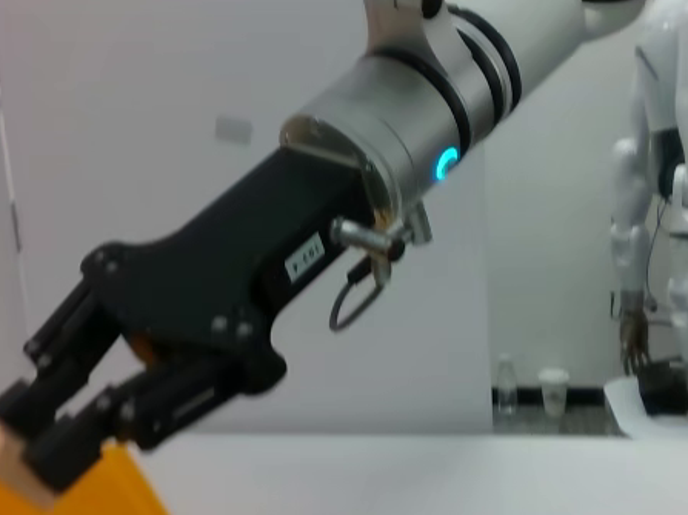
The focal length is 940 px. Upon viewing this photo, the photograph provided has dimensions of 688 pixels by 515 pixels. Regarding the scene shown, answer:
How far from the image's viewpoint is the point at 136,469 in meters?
0.469

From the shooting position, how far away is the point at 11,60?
78.7 cm

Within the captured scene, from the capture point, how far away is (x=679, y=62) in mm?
1798

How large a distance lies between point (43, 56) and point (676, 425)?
5.414 feet

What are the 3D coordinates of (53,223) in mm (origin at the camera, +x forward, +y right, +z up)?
(809, -250, 29)

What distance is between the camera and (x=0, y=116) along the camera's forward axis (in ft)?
2.608

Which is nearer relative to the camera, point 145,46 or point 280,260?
point 280,260

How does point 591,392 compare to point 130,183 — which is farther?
point 591,392

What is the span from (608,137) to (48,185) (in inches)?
81.05

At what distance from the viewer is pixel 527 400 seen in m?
2.898

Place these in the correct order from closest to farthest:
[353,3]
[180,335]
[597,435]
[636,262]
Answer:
1. [180,335]
2. [353,3]
3. [636,262]
4. [597,435]

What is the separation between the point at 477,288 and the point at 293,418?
197 mm

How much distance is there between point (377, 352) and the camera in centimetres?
79.2

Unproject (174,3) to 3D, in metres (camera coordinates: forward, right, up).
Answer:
(0.761, -0.137, 0.206)

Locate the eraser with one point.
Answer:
(3, 448)

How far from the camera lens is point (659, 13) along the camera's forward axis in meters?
1.916

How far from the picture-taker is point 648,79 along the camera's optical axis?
2004 mm

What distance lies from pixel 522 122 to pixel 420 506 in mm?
2103
